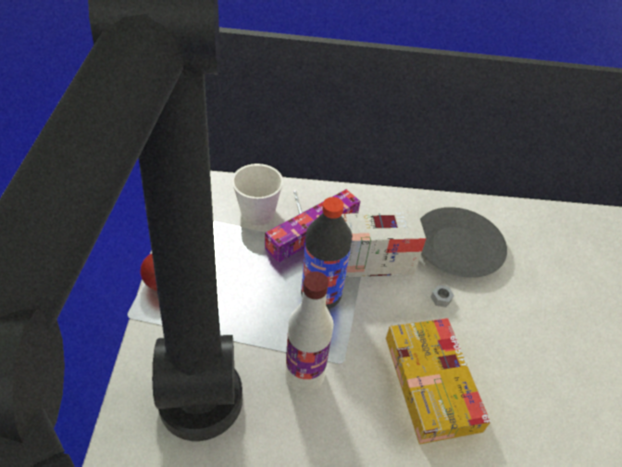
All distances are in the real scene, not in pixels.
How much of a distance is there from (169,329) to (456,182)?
1060mm

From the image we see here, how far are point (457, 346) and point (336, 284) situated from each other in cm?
20.9

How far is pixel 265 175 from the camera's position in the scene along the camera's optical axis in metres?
1.04

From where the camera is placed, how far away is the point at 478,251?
3.378 feet

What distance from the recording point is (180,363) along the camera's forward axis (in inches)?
26.98

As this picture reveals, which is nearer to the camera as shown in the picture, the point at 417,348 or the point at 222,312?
the point at 417,348

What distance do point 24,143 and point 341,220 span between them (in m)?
1.67

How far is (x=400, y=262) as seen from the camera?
0.95 m

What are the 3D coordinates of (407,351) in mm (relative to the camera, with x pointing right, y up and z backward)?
(146, -178, -839)

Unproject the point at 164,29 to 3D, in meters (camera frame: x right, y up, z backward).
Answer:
(-0.118, 0.164, -0.455)

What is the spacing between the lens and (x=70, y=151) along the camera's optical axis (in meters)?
0.40

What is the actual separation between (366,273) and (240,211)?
0.27 metres

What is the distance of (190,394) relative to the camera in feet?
2.29

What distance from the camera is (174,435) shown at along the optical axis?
772 millimetres

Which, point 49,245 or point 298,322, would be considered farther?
point 298,322

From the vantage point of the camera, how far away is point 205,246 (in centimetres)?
60.6

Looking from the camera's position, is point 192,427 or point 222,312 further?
point 222,312
